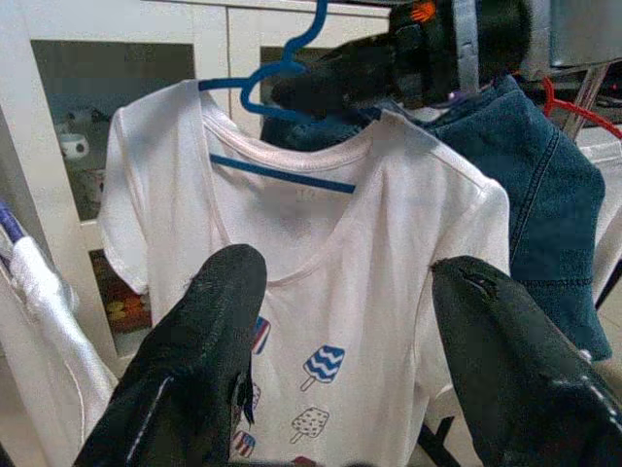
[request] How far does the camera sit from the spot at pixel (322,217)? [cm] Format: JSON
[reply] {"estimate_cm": 33.3}
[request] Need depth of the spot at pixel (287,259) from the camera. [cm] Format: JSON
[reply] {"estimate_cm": 36.2}
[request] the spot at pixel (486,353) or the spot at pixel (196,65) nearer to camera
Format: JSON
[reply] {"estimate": "spot at pixel (486,353)"}
